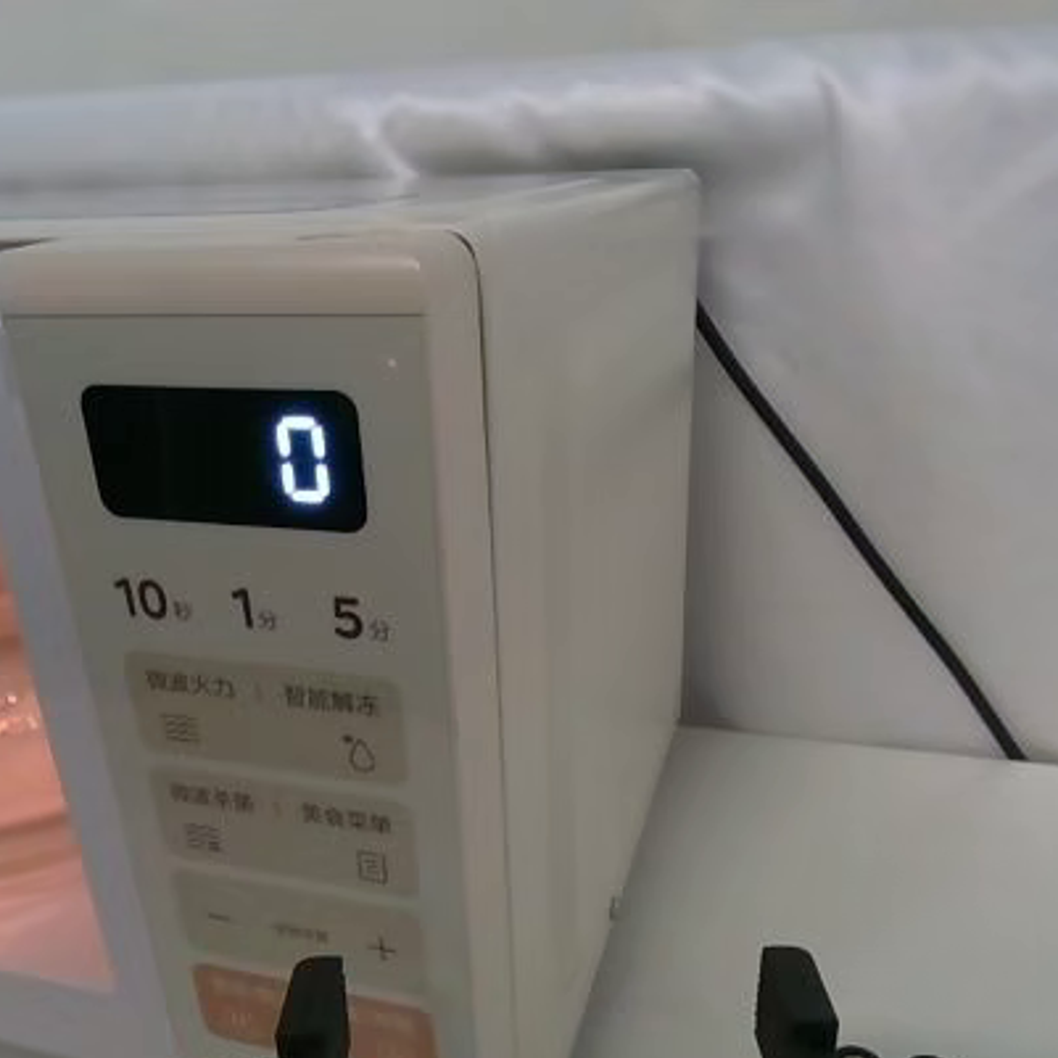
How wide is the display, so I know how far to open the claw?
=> approximately 0.023 meters
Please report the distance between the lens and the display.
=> approximately 0.173 meters
